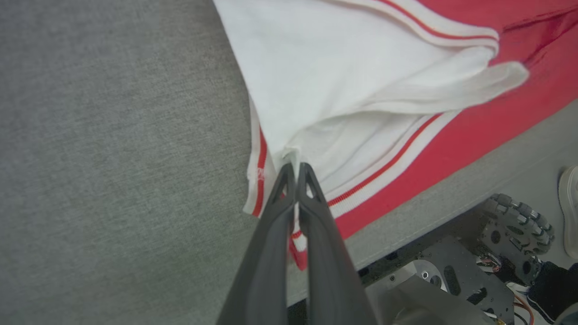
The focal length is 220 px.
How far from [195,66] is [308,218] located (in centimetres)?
9.4

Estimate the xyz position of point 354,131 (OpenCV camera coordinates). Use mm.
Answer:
(38, -14, 129)

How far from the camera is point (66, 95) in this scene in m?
0.10

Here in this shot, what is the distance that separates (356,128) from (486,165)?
12.5 centimetres

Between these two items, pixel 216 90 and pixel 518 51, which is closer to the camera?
pixel 216 90

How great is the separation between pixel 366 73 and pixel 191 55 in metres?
0.10

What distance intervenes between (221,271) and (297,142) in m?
0.08

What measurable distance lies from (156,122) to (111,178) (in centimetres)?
3.5

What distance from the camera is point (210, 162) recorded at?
4.52 inches

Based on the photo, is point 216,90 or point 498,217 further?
point 498,217

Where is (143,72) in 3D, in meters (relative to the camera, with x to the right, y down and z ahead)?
(-0.072, -0.040, 0.107)

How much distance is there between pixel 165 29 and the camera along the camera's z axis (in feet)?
0.36

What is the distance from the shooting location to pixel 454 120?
5.77 inches

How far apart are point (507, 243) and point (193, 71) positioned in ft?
1.89

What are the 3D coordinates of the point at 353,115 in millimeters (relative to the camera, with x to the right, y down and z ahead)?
(38, -22, 128)

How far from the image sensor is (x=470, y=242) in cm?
39.8

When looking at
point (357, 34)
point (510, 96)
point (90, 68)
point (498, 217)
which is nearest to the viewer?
point (90, 68)

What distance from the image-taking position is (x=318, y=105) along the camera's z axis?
121 mm

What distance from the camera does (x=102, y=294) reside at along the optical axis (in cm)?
10.6

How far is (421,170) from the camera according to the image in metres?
0.14

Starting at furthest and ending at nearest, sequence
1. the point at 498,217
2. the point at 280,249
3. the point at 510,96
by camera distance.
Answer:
the point at 498,217 > the point at 510,96 > the point at 280,249

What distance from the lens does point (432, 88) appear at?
5.40 inches

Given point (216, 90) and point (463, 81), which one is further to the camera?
point (463, 81)
